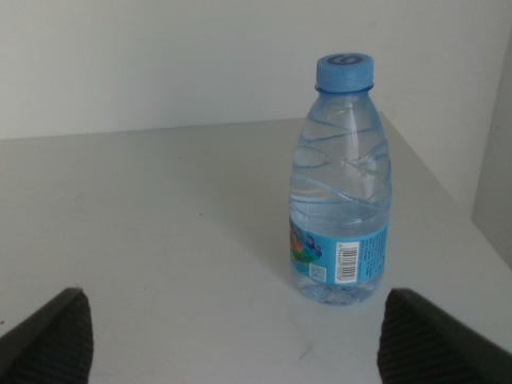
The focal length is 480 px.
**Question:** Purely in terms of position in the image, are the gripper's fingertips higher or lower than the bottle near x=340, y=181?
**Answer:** Lower

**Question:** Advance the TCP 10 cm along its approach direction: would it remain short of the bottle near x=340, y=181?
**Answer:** Yes

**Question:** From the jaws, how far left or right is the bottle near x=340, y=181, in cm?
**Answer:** 7.2 to the right

